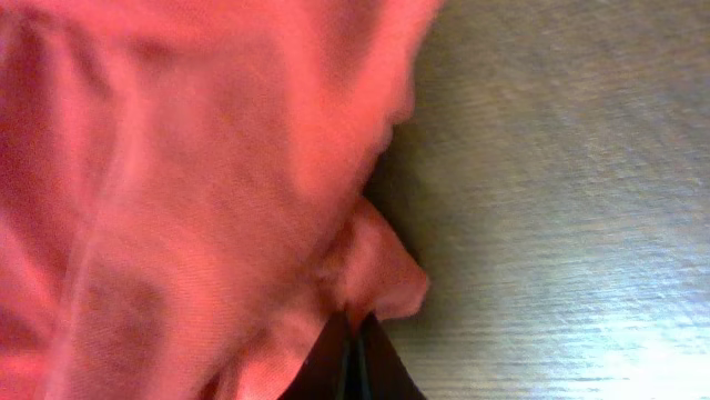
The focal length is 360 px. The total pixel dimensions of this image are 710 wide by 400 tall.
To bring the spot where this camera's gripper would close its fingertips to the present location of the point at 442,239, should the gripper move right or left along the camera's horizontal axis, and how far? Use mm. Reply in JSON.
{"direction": "right", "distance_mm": 24}

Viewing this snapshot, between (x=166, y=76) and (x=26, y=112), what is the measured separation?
2.22 inches

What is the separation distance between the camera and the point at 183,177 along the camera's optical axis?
10.1 cm

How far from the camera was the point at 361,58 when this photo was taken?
3.49 inches

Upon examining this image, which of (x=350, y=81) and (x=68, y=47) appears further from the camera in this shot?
(x=68, y=47)

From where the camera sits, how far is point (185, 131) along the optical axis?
101 mm

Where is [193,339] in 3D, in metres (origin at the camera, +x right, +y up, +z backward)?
(-0.047, -0.042, -0.106)

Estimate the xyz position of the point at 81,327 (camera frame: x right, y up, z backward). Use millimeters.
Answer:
(-86, -41, -113)

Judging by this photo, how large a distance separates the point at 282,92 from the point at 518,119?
60mm

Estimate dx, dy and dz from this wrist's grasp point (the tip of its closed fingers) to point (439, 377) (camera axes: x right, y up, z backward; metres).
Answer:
(0.025, -0.015, -0.005)

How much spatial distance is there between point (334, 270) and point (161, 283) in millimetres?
54

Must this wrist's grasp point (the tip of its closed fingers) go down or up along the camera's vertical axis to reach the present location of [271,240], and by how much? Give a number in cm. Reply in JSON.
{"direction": "up", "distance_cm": 2.4}

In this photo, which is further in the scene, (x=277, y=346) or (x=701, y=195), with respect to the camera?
(x=277, y=346)

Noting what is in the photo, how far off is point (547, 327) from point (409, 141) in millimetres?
59

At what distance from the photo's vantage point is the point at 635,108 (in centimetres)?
8.1

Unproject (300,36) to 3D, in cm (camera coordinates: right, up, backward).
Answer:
(-1.3, 4.1, -9.0)

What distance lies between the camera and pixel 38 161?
119 mm

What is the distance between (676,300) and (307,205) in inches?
3.55

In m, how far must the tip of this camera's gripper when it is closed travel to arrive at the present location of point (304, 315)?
0.01

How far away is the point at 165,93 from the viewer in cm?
10.3

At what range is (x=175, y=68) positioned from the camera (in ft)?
0.33

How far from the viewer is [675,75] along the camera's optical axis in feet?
0.26

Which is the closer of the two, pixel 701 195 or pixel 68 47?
pixel 701 195

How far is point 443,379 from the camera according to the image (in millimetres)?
99

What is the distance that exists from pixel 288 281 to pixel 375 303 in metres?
0.02
